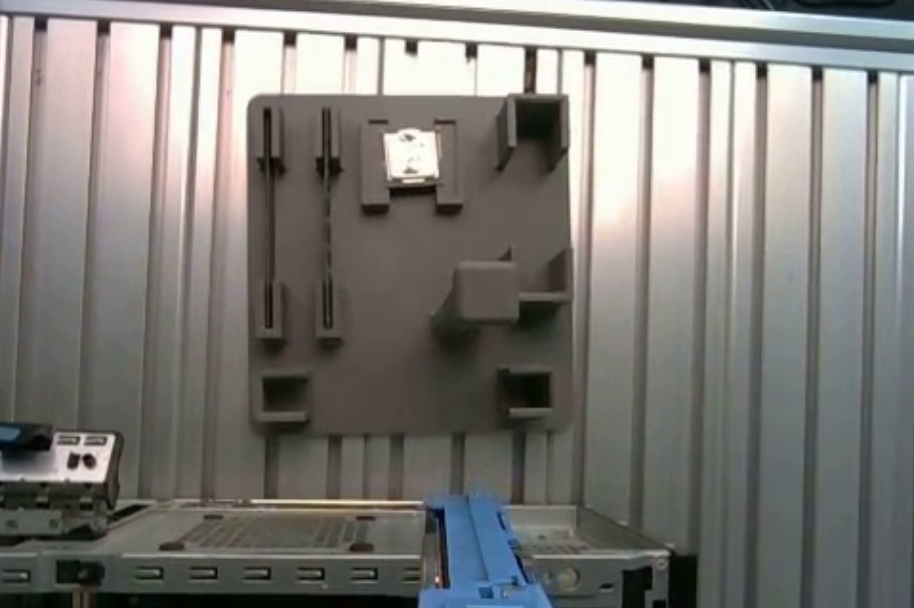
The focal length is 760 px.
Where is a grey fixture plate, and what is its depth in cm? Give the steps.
Pixel: (403, 263)
Edges: (411, 96), (411, 435)
Apparent span = 435 - 96 = 339 px
True span: about 21.8 cm
Distance from the camera = focal length * true span / apparent span = 760 * 21.8 / 339 = 48.9 cm
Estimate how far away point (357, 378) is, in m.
0.479
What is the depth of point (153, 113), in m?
0.485
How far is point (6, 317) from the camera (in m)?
0.476
